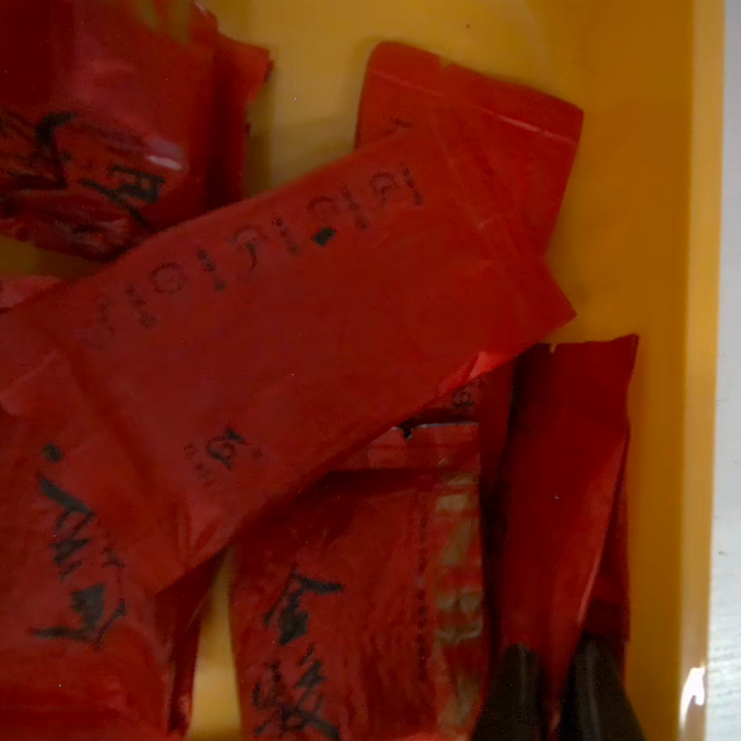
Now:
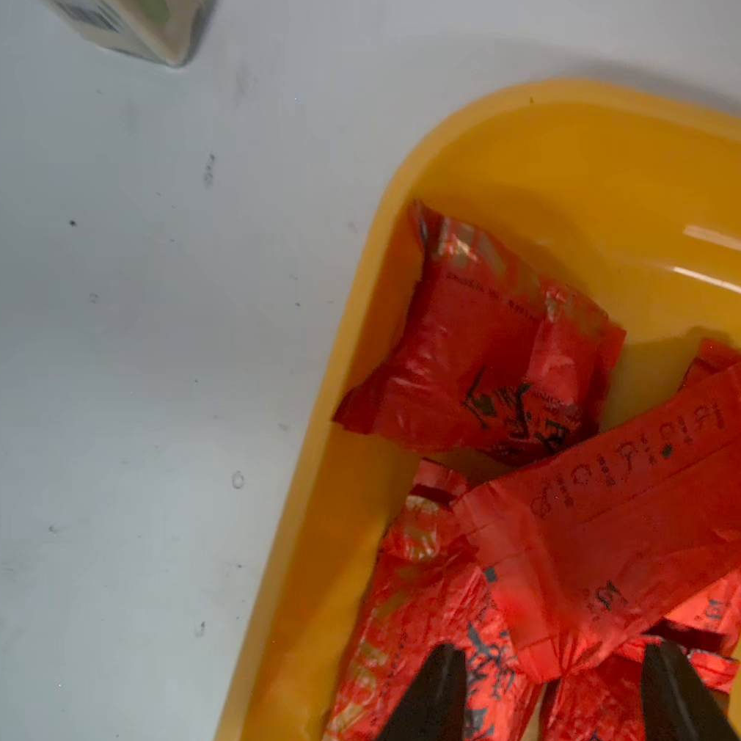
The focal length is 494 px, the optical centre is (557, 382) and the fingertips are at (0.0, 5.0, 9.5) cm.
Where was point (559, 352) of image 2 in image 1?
[104, 53]
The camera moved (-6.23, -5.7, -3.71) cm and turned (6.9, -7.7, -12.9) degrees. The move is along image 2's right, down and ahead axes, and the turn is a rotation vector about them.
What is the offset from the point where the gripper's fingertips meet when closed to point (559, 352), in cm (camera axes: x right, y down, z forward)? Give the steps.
Same point in image 1: (104, 53)
Lens distortion: small
With the camera's turn undone = (104, 53) rotated by (-6.9, 7.7, 12.9) degrees = (302, 88)
Disparity in y = 88 - 352 = -264 px
Pixels from centre = 88 - 382 = -294 px
Depth = (focal length · move down - pixels from centre · move ahead) / disparity = (494 · (-5.7) - (-294) · (-3.71)) / (-264) = (-2815.8 - 1090.74) / (-264) = -3906.54 / (-264) = 14.8 cm
Right of the camera = (x - centre x) · depth / focal length = (559 - 557) · 14.8 / 494 = 0.1 cm
Down from the camera = (y - centre y) · depth / focal length = (352 - 382) · 14.8 / 494 = -0.9 cm
Offset = (right, down, depth) - fingertips = (0.1, -0.9, 14.8) - (0.0, 5.0, 9.5) = (0.1, -5.9, 5.3) cm
Would the fingertips close on that exact spot? no
